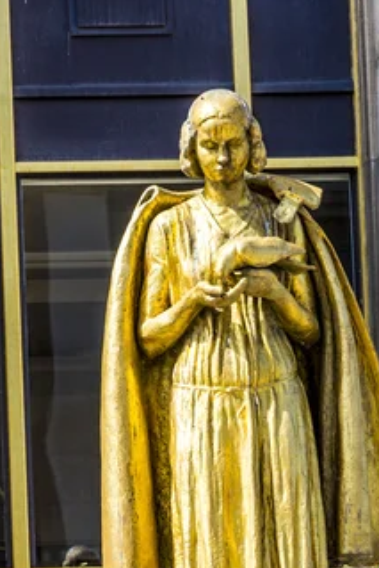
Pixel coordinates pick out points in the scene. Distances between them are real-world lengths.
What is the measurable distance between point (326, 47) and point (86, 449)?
8.20 feet

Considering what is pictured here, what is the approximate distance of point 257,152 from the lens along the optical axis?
37.0 ft

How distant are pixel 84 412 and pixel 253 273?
3.12 meters

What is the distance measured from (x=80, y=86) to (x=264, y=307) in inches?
136

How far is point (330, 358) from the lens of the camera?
445 inches

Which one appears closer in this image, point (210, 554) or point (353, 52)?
point (210, 554)

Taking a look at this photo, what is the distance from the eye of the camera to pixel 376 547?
442 inches

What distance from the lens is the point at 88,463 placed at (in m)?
13.9

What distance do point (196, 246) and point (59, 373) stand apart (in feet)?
9.42

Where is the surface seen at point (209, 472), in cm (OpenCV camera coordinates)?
(8, 75, 1092)

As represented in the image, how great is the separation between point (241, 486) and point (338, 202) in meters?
3.65

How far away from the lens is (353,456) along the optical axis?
1117 centimetres

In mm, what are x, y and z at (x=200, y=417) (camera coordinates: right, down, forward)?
(43, 538, 11004)

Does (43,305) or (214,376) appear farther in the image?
(43,305)

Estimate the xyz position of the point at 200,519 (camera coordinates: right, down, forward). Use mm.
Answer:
(42, 939, 10904)

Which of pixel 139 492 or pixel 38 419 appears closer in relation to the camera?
pixel 139 492

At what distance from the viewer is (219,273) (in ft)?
36.1

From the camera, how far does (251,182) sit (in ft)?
37.8

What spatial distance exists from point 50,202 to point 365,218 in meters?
1.64

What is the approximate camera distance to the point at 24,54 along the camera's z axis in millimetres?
14373

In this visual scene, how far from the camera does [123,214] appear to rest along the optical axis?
1422cm
